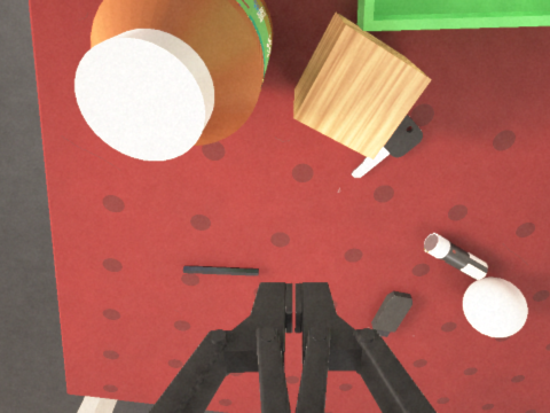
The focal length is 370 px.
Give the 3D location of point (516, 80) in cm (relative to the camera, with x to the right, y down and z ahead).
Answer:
(13.2, -6.9, 18.7)

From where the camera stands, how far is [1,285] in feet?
5.477

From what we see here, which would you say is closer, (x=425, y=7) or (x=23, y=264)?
(x=425, y=7)

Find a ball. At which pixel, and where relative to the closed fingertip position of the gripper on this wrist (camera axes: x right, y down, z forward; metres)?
(495, 306), offset (0.145, 0.037, 0.100)

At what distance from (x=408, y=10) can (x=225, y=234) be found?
173 mm

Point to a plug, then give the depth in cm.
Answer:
(392,312), 28.4 cm

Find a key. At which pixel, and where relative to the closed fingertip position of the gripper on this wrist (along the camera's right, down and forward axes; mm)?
(394, 145), offset (63, -69, 71)

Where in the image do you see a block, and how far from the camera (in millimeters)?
[356, 88], 153 millimeters

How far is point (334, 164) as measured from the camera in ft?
0.728

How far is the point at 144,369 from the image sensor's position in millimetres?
349

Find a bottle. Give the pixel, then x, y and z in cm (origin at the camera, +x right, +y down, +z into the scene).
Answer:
(172, 72), at (-2.3, -3.1, 8.7)

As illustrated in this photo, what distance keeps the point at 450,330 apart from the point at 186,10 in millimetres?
316

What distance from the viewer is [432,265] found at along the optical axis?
26.5cm

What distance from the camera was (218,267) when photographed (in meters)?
0.270

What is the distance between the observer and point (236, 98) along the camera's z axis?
114 millimetres

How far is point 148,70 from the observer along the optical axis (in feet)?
0.287

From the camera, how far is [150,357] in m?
0.338

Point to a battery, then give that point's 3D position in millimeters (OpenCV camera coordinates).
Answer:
[455, 256], at (125, 35, 241)

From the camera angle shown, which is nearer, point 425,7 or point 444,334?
point 425,7

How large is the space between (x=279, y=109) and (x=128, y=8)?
0.111 metres

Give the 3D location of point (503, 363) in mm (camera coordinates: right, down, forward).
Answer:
(220, 150, 330)

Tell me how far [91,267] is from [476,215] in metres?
0.275
